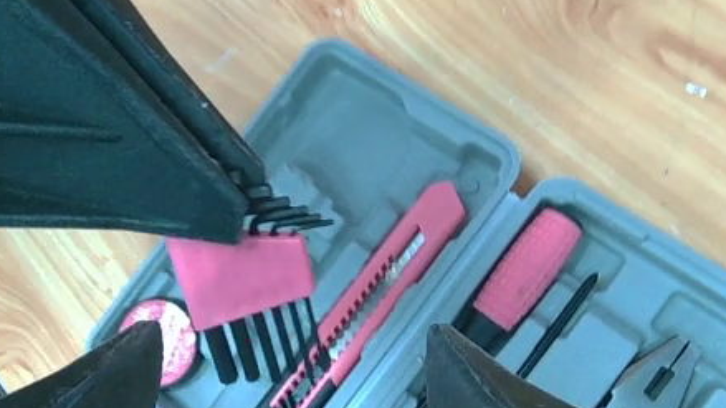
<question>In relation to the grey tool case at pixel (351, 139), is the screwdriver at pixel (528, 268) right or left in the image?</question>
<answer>right</answer>
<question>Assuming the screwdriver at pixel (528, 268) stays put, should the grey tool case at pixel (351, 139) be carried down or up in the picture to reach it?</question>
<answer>down</answer>
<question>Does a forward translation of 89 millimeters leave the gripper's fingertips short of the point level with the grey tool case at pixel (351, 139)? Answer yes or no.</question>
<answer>yes</answer>
